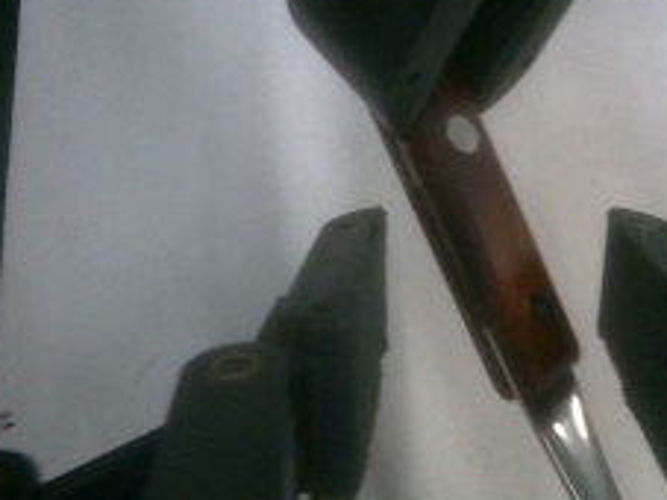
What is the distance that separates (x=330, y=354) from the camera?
0.225 ft

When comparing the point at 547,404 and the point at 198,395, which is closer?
the point at 198,395

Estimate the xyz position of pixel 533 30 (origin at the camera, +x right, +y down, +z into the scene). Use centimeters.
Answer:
(2.8, -3.0, 8.4)

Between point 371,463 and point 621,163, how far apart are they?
0.117 metres

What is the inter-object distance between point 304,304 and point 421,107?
1.23 inches

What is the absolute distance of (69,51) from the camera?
0.447 feet

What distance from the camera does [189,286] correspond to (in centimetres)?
13.0

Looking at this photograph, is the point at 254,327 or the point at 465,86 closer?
the point at 465,86

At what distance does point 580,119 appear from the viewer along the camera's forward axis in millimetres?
182

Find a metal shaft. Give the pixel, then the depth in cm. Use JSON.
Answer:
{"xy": [580, 466], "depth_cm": 8.8}

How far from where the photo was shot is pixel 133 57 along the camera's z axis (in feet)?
0.461

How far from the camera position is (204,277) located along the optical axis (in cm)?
13.1

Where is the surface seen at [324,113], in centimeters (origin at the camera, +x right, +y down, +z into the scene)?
(-0.2, -3.2, 15.2)

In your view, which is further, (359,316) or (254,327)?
(254,327)

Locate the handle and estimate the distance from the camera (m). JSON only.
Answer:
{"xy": [483, 227], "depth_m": 0.086}

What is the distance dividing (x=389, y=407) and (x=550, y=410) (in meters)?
0.054

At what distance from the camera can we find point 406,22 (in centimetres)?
7.1

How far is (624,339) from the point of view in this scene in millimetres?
86
